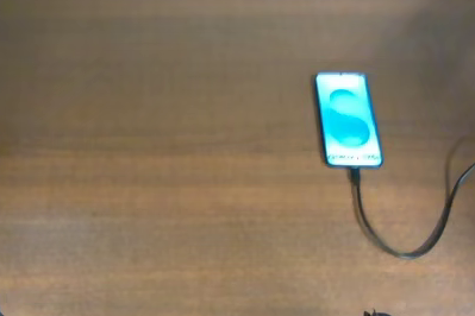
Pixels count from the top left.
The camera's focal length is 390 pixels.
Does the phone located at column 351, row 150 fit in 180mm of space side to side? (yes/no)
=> Yes
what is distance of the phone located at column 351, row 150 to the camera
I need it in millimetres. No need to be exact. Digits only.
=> 527
